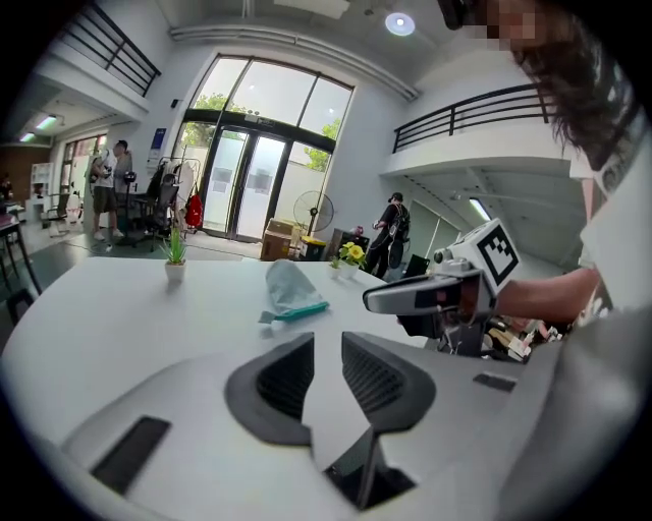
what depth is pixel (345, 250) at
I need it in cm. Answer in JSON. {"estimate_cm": 64.9}
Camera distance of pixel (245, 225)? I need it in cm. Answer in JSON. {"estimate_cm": 305.0}
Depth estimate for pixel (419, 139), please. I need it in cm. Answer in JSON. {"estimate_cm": 233.0}
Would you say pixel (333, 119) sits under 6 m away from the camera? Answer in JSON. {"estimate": true}
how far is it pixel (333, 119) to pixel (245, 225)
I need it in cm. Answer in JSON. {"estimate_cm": 309.4}
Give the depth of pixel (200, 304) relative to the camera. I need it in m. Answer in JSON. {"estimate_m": 0.263}
